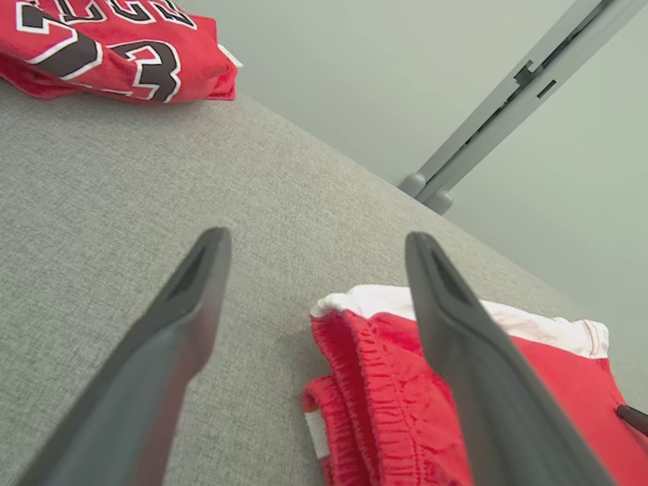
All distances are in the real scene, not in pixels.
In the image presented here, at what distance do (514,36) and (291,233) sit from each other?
59.1 cm

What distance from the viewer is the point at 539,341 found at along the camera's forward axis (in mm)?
371

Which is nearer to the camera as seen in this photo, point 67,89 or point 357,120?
point 67,89

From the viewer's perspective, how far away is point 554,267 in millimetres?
944

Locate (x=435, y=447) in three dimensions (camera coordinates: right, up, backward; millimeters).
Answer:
(45, -82, -182)

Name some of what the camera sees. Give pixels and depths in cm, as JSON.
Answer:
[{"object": "garment", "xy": [358, 381], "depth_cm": 20.3}]

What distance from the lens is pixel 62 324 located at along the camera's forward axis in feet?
0.59

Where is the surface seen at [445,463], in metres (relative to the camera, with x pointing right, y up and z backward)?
(0.048, -0.087, -0.179)

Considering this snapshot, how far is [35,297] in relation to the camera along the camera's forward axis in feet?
0.59

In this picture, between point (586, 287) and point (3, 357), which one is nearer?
point (3, 357)

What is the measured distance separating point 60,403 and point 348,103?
0.70m

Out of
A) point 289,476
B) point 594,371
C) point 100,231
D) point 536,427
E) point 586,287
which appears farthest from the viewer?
point 586,287

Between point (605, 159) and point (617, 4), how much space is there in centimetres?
26.2

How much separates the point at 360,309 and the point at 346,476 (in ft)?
0.26

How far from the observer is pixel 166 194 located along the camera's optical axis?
254 millimetres

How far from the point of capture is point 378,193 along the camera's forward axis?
0.41m

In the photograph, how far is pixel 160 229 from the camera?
0.24m

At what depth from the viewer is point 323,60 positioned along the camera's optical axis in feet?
2.39
